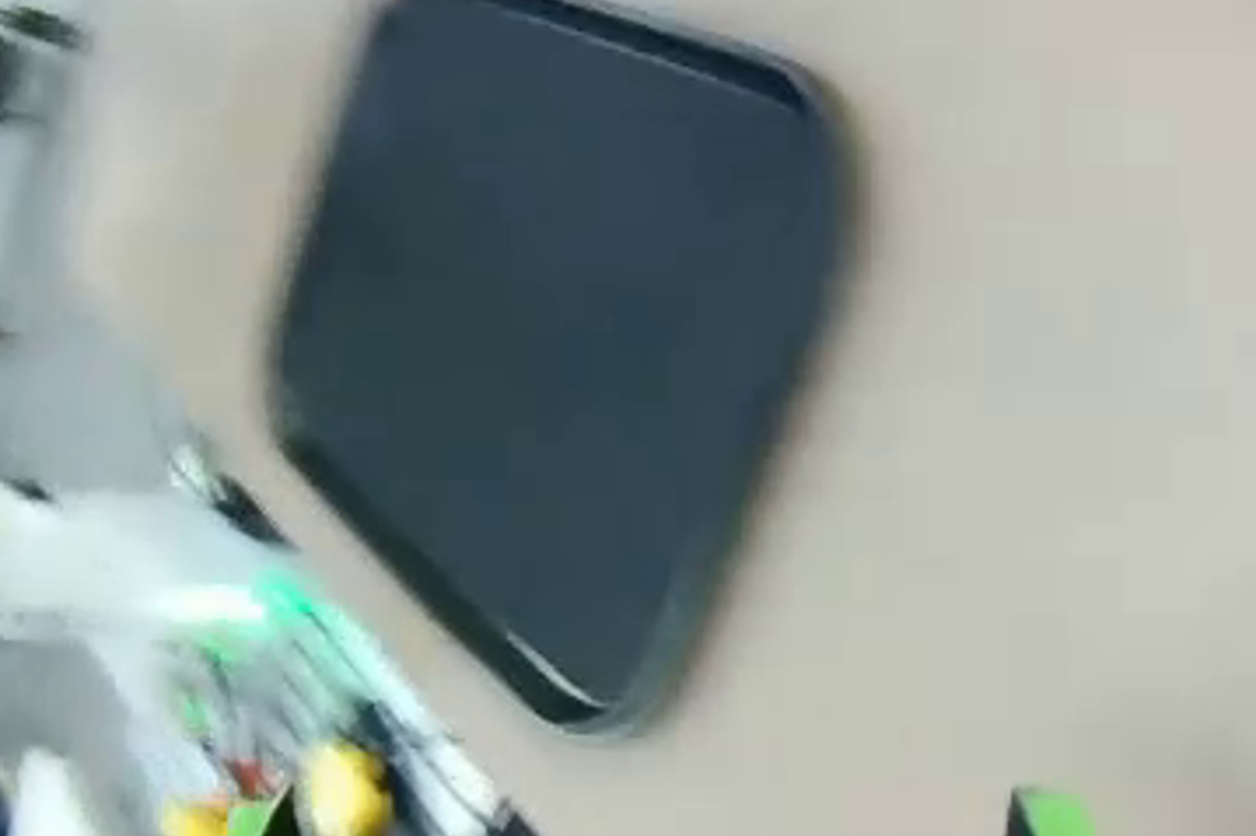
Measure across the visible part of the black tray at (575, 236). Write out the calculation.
Real size ~ 26.5 cm
Opposite edges: (451, 631), (643, 21)
Size in the image = sqrt((643 - 451)**2 + (631 - 21)**2) = 640 px
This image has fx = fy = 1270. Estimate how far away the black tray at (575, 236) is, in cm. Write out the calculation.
Distance from the camera = focal length * real size / size in the image = 1270 * 26.5 / 640 = 52.6 cm
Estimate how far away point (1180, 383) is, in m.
0.326
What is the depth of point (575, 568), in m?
0.496
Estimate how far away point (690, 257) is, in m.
0.461
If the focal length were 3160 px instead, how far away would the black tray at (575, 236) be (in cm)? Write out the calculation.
Distance from the camera = focal length * real size / size in the image = 3160 * 26.5 / 640 = 130.8 cm
